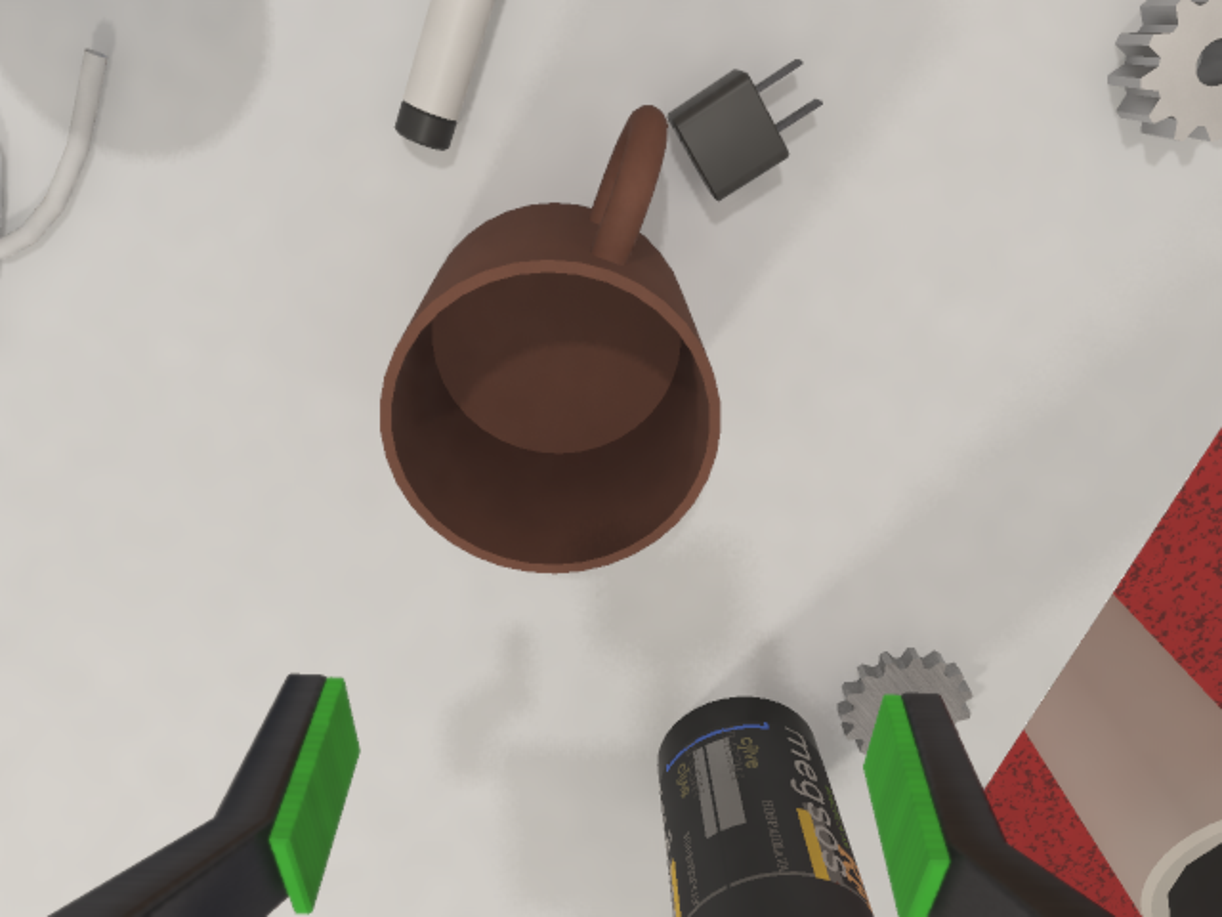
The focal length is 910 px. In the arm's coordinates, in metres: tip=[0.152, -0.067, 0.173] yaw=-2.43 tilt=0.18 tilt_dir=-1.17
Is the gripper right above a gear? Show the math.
Gear: at (1171, 69)
Going straight down, the gripper lands at: (592, 318)
Gap right in the image ≈ 0.164 m
Gap up in the image ≈ 0.080 m
Image right, in the arm's axes = (cos(yaw), sin(yaw)) = (cos(-2.43), sin(-2.43)) = (-0.757, -0.653)
Image up, in the arm's axes = (-sin(yaw), cos(yaw)) = (0.653, -0.757)
Move = gap right × image right + gap up × image up = 0.164 × (-0.757, -0.653) + 0.080 × (0.653, -0.757) = (-0.072, -0.168) m
New position = tip + move = (0.152, -0.067) + (-0.072, -0.168) = (0.080, -0.235) m
Length of the move = √((-0.072)² + (-0.168)²) = 0.183 m
Lined up (within 0.02 m)? 0.183 ≥ 0.02, so no
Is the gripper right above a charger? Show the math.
Charger: at (734, 130)
Going straight down, the gripper lands at: (592, 318)
Gap right in the image ≈ 0.039 m
Gap up in the image ≈ 0.062 m
Image right, in the arm's axes = (cos(yaw), sin(yaw)) = (cos(-2.43), sin(-2.43)) = (-0.757, -0.653)
Image up, in the arm's axes = (-sin(yaw), cos(yaw)) = (0.653, -0.757)
Move = gap right × image right + gap up × image up = 0.039 × (-0.757, -0.653) + 0.062 × (0.653, -0.757) = (0.011, -0.072) m
New position = tip + move = (0.152, -0.067) + (0.011, -0.072) = (0.163, -0.139) m
Length of the move = √(0.011² + (-0.072)²) = 0.073 m
Lined up (within 0.02 m)? 0.073 ≥ 0.02, so no
